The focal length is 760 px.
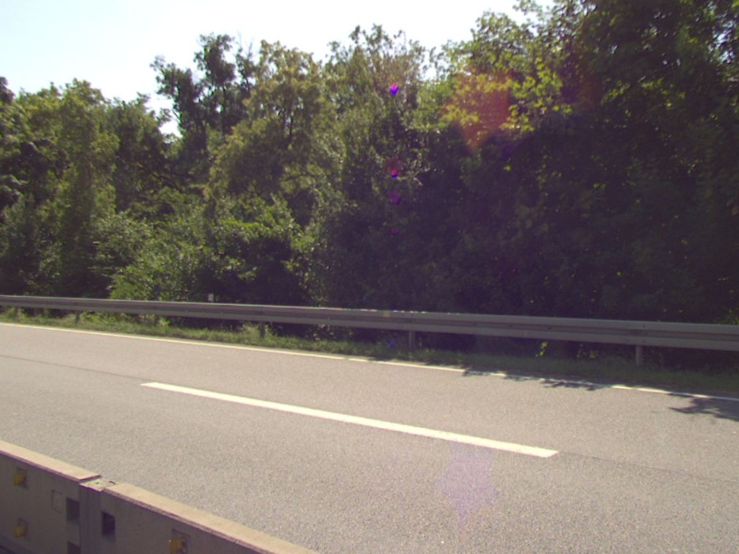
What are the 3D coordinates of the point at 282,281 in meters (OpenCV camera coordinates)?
(-2.21, 0.11, 19.55)

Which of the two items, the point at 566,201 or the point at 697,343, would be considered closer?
the point at 697,343

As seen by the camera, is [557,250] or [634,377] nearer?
[634,377]

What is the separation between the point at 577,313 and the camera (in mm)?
12785

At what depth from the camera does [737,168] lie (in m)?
11.2

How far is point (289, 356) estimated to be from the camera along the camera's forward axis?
44.2 feet

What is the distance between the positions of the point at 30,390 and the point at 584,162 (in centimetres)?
939

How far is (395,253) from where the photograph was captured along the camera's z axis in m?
15.1

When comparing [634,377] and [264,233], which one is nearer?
[634,377]

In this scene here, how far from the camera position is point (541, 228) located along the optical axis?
12.5 meters

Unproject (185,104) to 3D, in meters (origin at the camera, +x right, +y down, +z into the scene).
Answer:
(-9.44, -8.67, 39.02)

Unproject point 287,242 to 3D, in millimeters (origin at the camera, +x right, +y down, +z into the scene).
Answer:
(-2111, -864, 19573)

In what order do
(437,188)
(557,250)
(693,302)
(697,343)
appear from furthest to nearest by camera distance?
(437,188) > (557,250) > (693,302) > (697,343)

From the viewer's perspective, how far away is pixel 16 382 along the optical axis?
33.8 ft

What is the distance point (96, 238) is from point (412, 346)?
67.7 ft

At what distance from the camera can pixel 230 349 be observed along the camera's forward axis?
14.6 meters

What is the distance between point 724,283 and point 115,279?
19.9 m

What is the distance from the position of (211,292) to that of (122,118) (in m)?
22.7

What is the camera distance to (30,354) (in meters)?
14.2

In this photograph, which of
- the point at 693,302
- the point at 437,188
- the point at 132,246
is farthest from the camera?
the point at 132,246

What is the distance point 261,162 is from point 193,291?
5127mm

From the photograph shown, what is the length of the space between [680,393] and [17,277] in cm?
2939

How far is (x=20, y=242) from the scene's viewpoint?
31.4 metres
